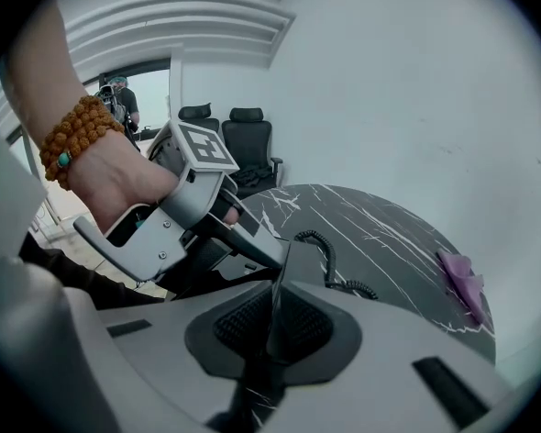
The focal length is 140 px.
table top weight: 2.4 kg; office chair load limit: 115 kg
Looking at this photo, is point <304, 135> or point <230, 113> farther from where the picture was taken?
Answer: point <230, 113>
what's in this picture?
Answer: a hand is holding a gripper device with a square black and white marker over a dark marbled table in a white room.
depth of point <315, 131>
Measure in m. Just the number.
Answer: 0.821
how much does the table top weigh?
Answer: 2.4 kg
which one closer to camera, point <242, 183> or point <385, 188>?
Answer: point <385, 188>
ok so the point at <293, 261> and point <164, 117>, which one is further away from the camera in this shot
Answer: point <164, 117>
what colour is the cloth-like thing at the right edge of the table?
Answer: purple
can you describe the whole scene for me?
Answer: it's a wide fisheye view of a white-walled room with a dark, white-veined round table. someone wearing a beaded bracelet is holding a grey gripper device on the left, and a black coiled cord and something purple are on the table. behind them are two black office chairs and another person near a bright opening.
